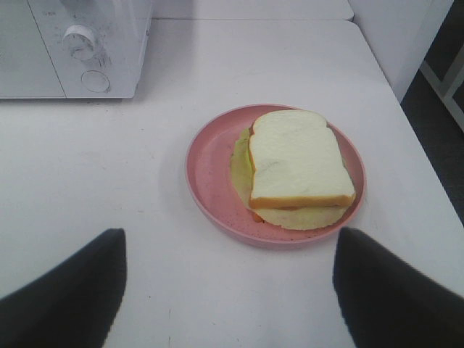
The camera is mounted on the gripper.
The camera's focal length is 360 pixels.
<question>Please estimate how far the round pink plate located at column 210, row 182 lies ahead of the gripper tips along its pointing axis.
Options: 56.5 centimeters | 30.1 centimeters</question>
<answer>30.1 centimeters</answer>
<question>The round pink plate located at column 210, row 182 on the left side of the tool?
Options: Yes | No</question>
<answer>Yes</answer>
